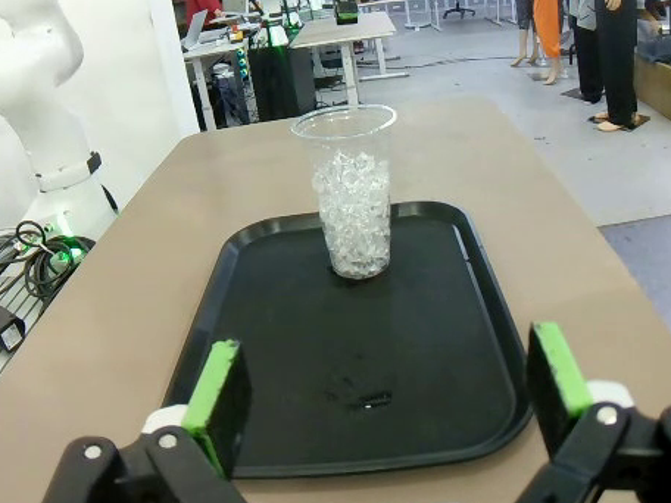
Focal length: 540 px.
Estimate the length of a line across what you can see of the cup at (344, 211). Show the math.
True size ≈ 15.1 cm
Opposite edges: (344, 106), (344, 277)
Apparent size = 277 - 106 = 171 px
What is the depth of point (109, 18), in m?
1.772
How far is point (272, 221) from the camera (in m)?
0.579
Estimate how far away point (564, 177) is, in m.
2.582
